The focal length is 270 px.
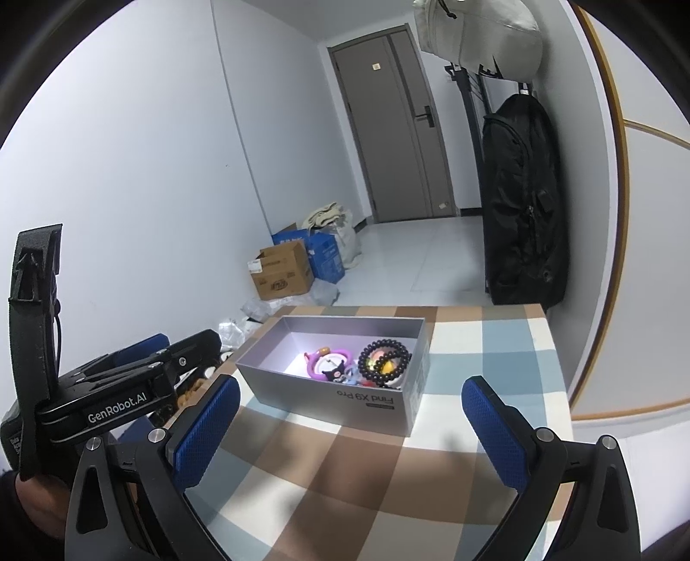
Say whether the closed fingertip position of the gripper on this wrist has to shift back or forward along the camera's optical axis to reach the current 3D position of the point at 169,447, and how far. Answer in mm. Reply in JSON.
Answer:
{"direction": "back", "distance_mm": 74}

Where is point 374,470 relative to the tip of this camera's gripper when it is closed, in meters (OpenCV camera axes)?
(0.016, 0.102, 0.056)

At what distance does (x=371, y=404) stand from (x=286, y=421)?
10.9cm

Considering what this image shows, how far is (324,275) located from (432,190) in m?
1.51

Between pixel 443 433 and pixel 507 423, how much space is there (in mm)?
153

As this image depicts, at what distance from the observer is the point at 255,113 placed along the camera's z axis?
1237 millimetres

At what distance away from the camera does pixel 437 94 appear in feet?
5.71

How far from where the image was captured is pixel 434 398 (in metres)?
0.24

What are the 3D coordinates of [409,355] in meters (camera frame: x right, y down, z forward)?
(0.059, 0.057, 0.267)

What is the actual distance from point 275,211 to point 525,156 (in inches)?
55.43

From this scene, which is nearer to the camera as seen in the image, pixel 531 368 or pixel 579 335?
pixel 531 368

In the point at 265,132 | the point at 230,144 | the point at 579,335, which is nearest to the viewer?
the point at 579,335

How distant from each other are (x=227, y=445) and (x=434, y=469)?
208 mm

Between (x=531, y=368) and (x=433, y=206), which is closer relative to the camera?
(x=531, y=368)

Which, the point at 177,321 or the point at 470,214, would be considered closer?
the point at 177,321

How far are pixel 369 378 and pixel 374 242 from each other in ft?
6.45

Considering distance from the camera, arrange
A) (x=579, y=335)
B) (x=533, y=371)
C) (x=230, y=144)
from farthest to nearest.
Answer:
(x=230, y=144) > (x=579, y=335) > (x=533, y=371)

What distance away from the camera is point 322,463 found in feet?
0.66

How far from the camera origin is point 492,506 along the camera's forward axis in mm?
126

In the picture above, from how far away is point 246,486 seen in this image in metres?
0.18

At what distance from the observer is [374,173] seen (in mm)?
2403

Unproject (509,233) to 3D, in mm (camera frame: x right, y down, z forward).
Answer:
(284, -120, 410)

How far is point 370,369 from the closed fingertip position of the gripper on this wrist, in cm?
14.6

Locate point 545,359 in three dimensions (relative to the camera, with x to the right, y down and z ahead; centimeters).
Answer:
(20.6, 6.3, 22.5)

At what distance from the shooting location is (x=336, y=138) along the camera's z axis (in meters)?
2.12

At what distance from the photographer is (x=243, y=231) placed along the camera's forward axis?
1.26 meters

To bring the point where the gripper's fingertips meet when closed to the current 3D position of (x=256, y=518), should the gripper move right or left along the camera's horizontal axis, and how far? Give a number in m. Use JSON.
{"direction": "left", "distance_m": 0.080}
